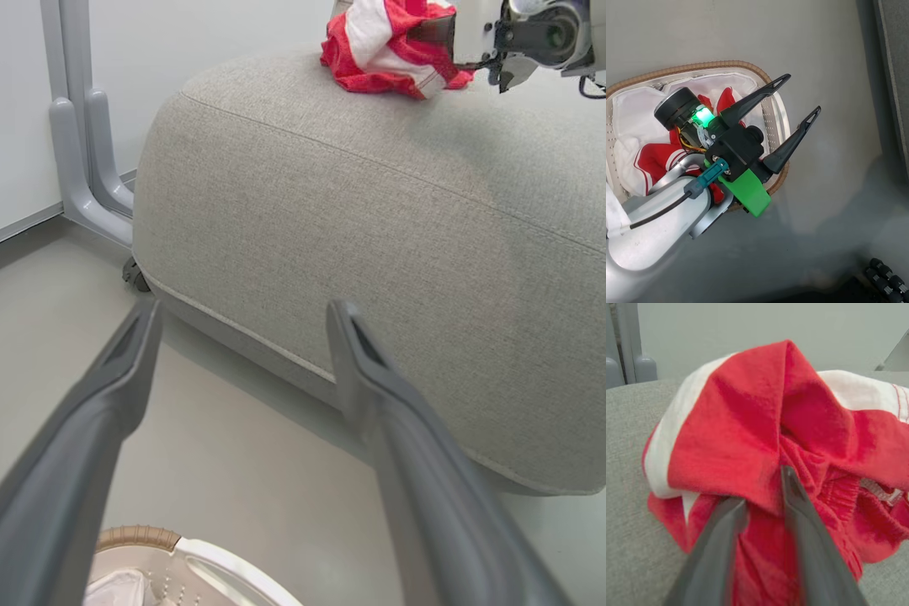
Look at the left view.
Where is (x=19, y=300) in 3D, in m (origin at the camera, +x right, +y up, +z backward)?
(-0.406, 0.003, -0.529)

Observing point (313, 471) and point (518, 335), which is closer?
point (518, 335)

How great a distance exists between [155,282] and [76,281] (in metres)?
0.206

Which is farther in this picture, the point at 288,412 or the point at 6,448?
the point at 288,412

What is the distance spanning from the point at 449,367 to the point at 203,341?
13.04 inches

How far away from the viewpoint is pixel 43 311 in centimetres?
53.0

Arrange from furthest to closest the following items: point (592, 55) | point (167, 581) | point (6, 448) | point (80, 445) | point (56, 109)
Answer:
point (56, 109) > point (6, 448) > point (592, 55) > point (167, 581) > point (80, 445)

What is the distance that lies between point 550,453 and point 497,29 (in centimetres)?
35.4

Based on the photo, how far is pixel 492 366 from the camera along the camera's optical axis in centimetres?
36.5

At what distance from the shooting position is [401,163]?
347 mm

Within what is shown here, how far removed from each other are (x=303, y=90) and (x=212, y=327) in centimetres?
27.5

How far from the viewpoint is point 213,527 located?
0.406 meters

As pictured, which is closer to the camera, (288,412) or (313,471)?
(313,471)

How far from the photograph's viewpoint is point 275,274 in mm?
395

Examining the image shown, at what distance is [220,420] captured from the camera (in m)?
0.495

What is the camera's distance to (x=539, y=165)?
1.177 feet

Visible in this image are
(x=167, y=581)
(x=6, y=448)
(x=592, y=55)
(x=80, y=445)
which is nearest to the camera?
(x=80, y=445)

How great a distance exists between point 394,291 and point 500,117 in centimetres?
19.9

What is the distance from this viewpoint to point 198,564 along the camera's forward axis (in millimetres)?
257

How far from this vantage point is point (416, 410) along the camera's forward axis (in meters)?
0.082

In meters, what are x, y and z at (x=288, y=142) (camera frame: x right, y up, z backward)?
(-0.012, 0.142, -0.358)

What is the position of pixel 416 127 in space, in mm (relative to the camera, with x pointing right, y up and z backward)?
(97, 152, -368)
